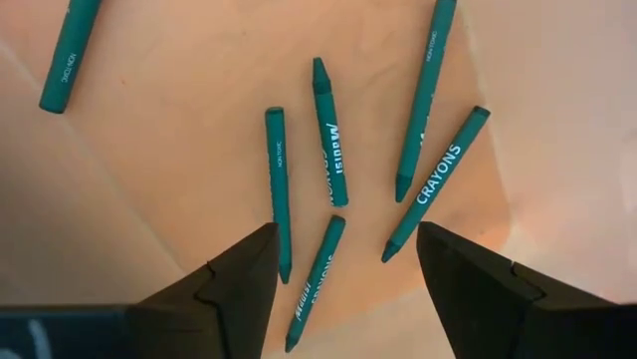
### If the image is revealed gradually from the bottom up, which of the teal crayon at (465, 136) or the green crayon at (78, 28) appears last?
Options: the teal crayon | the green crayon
the green crayon

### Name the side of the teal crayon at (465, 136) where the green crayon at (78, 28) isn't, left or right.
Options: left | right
right

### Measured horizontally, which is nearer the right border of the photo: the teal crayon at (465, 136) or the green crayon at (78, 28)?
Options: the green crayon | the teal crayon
the teal crayon

